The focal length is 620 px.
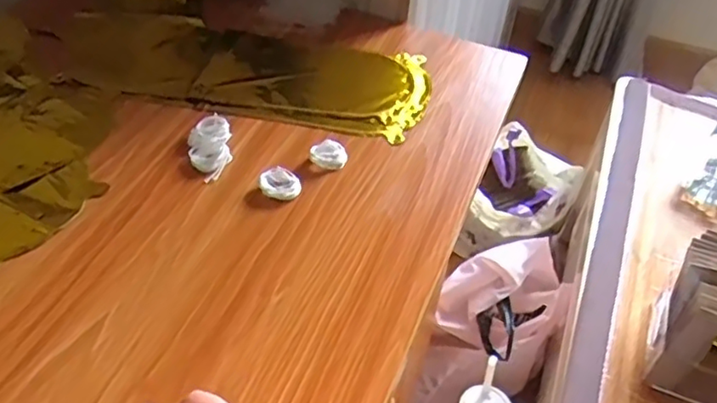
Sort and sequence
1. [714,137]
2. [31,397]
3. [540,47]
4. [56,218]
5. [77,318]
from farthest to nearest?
[540,47] → [714,137] → [56,218] → [77,318] → [31,397]

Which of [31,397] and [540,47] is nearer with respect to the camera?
[31,397]

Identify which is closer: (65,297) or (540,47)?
(65,297)

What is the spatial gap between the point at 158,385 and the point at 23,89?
35.3 cm

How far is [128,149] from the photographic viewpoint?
53.6cm

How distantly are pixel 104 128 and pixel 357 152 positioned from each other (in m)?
0.228

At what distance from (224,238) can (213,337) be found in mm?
86

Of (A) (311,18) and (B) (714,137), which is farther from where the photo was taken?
(B) (714,137)

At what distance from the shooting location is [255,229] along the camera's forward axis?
48.3 centimetres

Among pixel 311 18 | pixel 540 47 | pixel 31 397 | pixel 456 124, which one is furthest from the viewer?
pixel 540 47

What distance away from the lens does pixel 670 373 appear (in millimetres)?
750

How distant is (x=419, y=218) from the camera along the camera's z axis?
503mm

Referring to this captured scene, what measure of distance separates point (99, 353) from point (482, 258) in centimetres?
83.0

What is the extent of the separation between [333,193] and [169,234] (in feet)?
0.442

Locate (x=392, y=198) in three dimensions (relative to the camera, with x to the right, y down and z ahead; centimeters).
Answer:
(2.8, -0.2, 51.6)

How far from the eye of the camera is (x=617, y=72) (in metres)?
2.110

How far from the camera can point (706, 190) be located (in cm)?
98.6

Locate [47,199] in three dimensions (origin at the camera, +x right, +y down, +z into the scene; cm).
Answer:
(-24.6, -0.2, 49.1)

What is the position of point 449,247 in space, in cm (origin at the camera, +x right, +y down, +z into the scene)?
(7.1, 3.6, 48.5)

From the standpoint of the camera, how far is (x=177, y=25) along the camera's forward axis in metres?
0.662

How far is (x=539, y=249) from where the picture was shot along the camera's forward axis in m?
1.060

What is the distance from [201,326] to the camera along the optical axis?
424 mm
